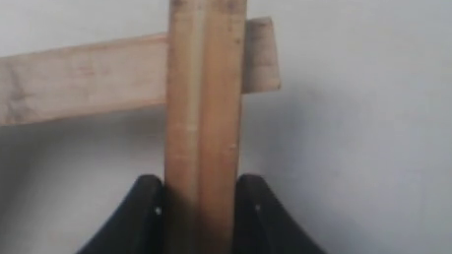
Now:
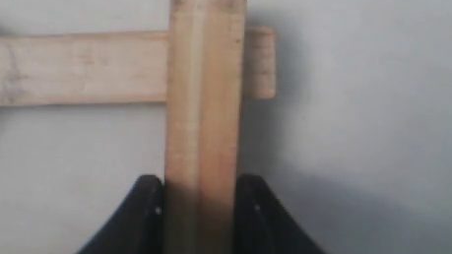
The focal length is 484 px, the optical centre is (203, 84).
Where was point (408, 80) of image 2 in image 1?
out of view
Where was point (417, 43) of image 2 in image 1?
out of view
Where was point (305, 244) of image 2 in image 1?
on the gripper
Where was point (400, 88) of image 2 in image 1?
out of view
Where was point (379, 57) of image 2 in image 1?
out of view
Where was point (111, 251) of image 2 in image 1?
on the gripper
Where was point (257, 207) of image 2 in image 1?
on the gripper
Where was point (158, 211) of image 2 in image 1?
on the gripper
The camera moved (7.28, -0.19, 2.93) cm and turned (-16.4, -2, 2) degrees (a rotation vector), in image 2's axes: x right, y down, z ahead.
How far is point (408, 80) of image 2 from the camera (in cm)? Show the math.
In image 1: out of view, so can't triangulate
Depth by eye ≈ 14.1 cm
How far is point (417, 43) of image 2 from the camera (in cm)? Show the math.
In image 1: out of view, so can't triangulate
Depth by eye ≈ 13.9 cm
